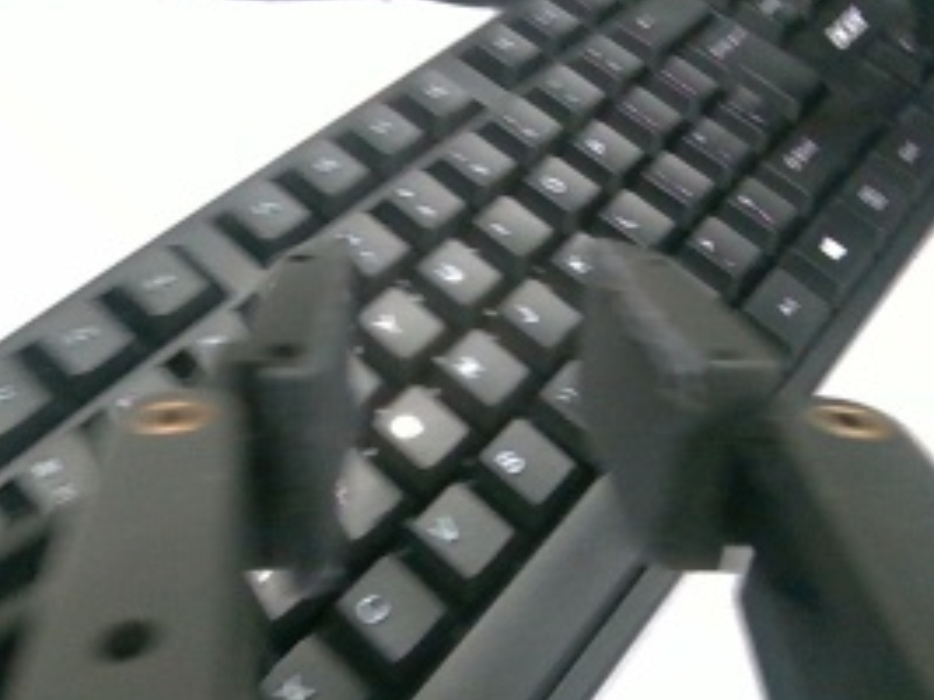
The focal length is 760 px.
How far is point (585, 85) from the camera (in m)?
0.199
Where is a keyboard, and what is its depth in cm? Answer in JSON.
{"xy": [697, 106], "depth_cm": 20.2}
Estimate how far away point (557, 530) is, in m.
0.141
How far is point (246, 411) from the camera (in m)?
0.082
